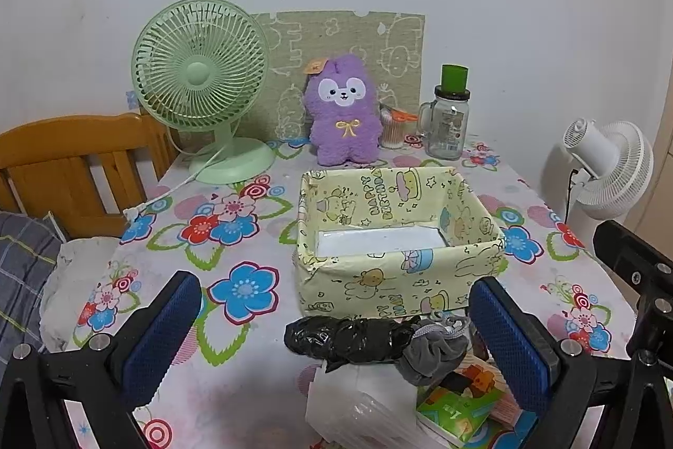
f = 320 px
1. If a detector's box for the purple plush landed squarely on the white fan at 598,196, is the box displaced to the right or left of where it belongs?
right
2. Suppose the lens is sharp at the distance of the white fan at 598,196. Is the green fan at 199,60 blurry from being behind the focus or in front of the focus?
in front of the focus
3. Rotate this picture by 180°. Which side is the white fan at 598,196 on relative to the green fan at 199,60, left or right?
left
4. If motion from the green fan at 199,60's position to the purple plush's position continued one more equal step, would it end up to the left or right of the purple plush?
right
